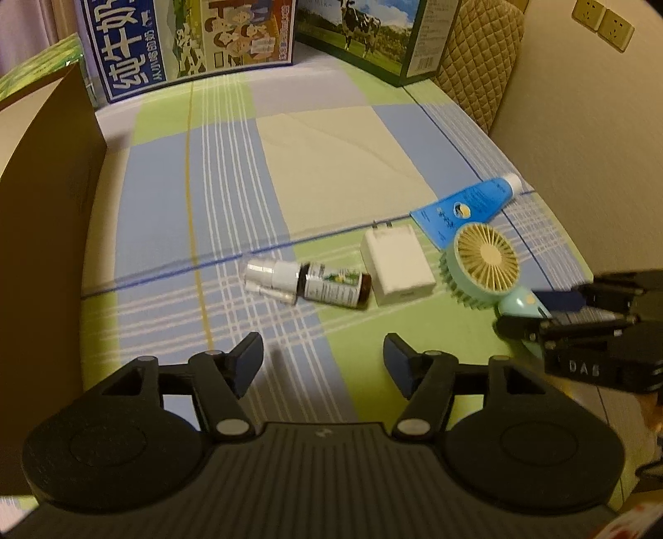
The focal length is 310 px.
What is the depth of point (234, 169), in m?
0.270
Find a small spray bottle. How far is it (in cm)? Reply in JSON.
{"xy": [314, 281], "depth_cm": 19.8}
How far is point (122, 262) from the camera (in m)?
0.210
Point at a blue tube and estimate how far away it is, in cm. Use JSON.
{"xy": [480, 201], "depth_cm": 27.1}
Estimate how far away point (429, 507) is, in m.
0.037
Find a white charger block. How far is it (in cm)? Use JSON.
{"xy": [392, 253], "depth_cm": 21.3}
